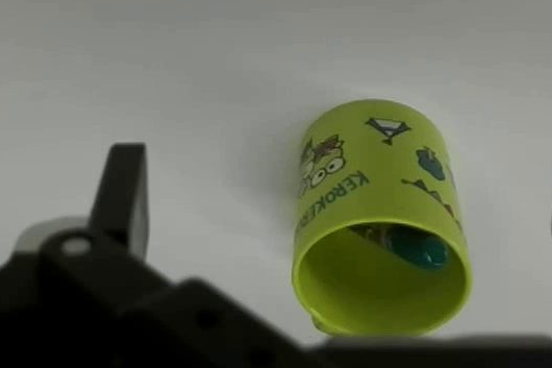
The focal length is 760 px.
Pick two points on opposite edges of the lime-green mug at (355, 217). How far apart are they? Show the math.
Actual size ≈ 7.6 cm
Opposite edges: (297, 217), (459, 217)
Size in the image = 459 − 297 = 162 px
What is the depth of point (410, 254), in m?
0.349
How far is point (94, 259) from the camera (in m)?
0.112
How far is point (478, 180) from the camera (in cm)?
44.4
